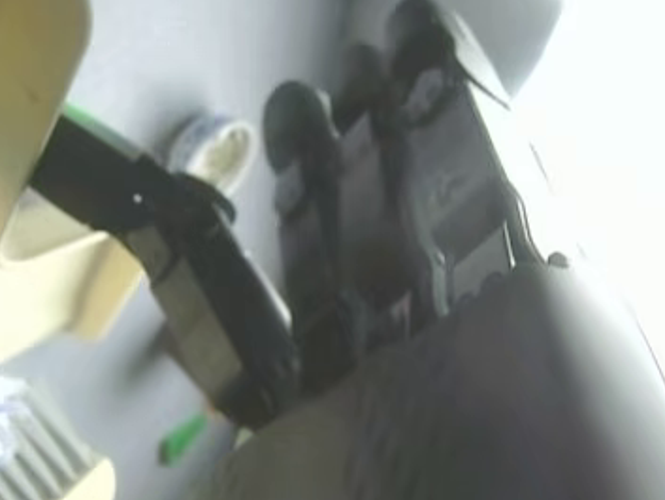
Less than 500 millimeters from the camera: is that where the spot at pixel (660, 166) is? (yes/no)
yes

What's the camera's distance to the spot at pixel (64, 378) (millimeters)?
286 millimeters

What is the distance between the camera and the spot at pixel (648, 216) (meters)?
0.325 meters

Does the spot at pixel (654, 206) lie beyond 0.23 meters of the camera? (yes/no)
yes

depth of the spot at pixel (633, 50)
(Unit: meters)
0.271 meters

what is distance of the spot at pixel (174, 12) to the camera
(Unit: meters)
0.220 meters

